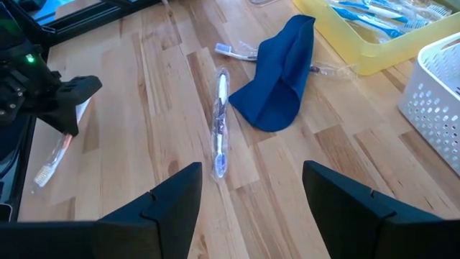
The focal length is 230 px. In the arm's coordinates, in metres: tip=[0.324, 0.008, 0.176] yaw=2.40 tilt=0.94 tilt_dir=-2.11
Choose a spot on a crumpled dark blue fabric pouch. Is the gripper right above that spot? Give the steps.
Crumpled dark blue fabric pouch: at (282, 72)
Spot straight below the gripper: (287, 231)
Offset right in the image ≈ 0.019 m, ignoring height (the point only appears left of the landing spot because of the viewpoint)
Offset up in the image ≈ 0.214 m
Image right, in the arm's axes = (cos(yaw), sin(yaw)) = (cos(2.40), sin(2.40)) = (-0.737, 0.675)
Image up, in the arm's axes = (-sin(yaw), cos(yaw)) = (-0.675, -0.737)
Move = offset right × image right + offset up × image up = 0.019 × (-0.737, 0.675) + 0.214 × (-0.675, -0.737) = (-0.158, -0.145) m
Target = tip + move = (0.324, 0.008) + (-0.158, -0.145) = (0.166, -0.137) m
Length of the move = √((-0.158)² + (-0.145)²) = 0.214 m
Lined up (within 0.02 m)? 0.214 ≥ 0.02, so no
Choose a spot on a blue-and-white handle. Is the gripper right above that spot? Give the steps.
Blue-and-white handle: at (221, 127)
Spot straight below the gripper: (287, 231)
Offset right in the image ≈ -0.079 m
Offset up in the image ≈ 0.141 m
Image right, in the arm's axes = (cos(yaw), sin(yaw)) = (cos(2.40), sin(2.40)) = (-0.737, 0.675)
Image up, in the arm's axes = (-sin(yaw), cos(yaw)) = (-0.675, -0.737)
Move = offset right × image right + offset up × image up = -0.079 × (-0.737, 0.675) + 0.141 × (-0.675, -0.737) = (-0.037, -0.157) m
Target = tip + move = (0.324, 0.008) + (-0.037, -0.157) = (0.287, -0.149) m
Length of the move = √((-0.037)² + (-0.157)²) = 0.161 m
Lined up (within 0.02 m)? 0.161 ≥ 0.02, so no
